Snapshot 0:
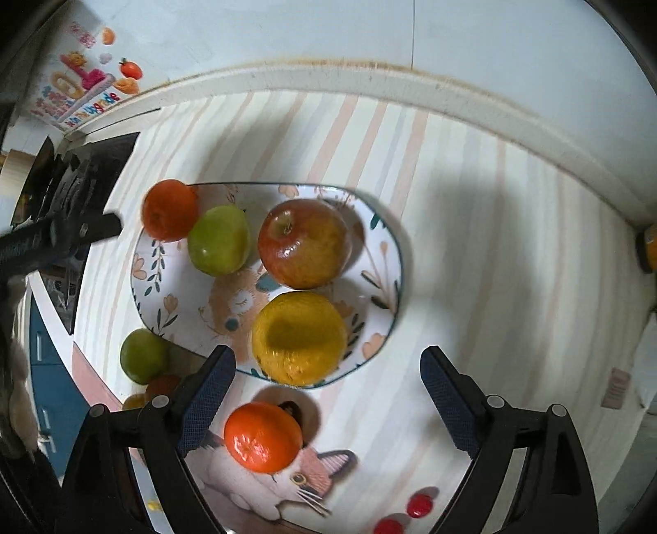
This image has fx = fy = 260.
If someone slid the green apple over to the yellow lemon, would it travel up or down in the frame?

down

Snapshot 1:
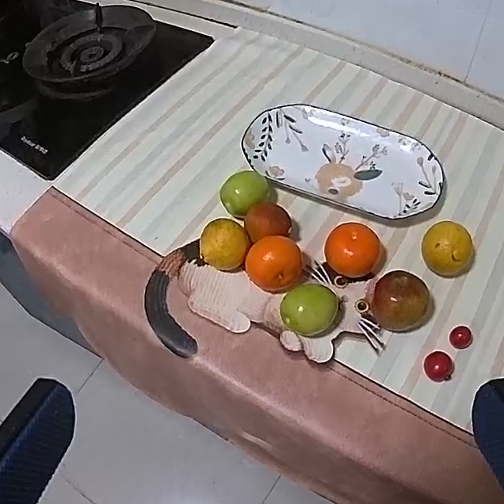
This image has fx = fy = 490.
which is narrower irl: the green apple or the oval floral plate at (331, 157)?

green apple

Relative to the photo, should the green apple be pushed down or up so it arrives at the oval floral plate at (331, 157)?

up

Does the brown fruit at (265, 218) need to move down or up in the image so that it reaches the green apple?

down

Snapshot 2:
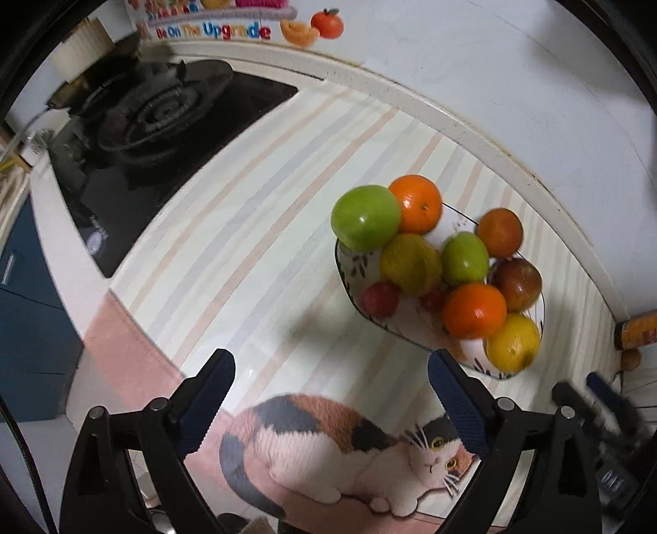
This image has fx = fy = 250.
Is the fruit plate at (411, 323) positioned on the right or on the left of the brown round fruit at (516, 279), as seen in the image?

left

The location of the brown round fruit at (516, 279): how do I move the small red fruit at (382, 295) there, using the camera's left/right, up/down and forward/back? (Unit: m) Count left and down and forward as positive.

[-0.147, -0.013, +0.002]

